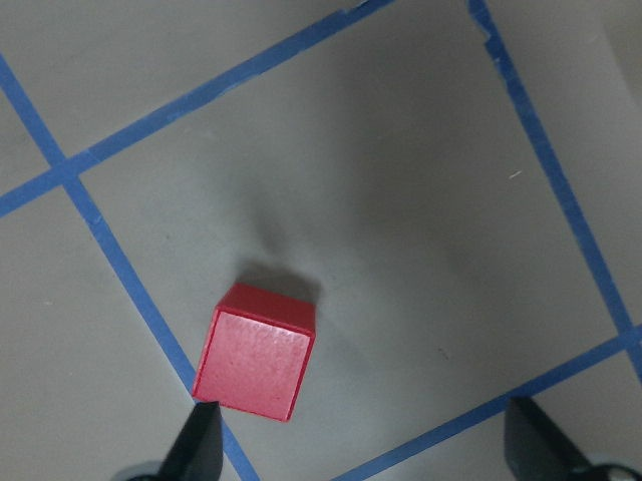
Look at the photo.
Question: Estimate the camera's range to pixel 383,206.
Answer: It's roughly 26.1 centimetres from the lens.

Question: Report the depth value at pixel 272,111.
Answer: Its depth is about 25.2 centimetres.

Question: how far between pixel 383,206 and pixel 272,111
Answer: Somewhere around 8.0 centimetres.

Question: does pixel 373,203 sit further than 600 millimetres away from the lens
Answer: No.

